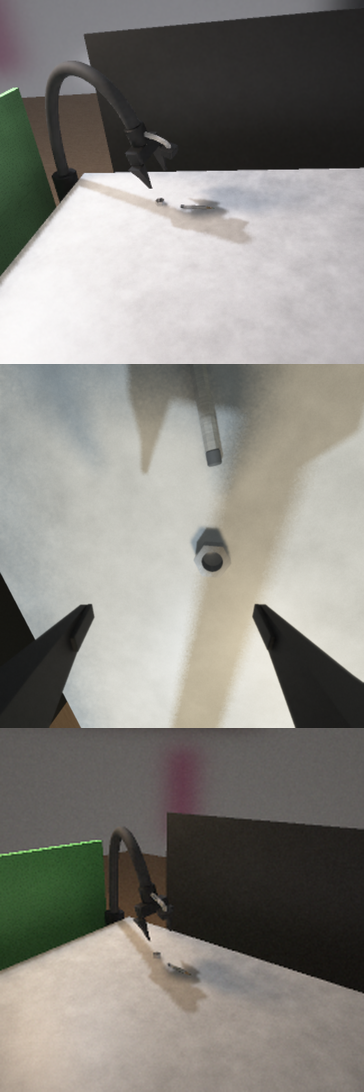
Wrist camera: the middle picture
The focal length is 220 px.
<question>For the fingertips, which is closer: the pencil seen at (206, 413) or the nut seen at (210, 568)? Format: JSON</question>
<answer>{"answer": "nut"}</answer>
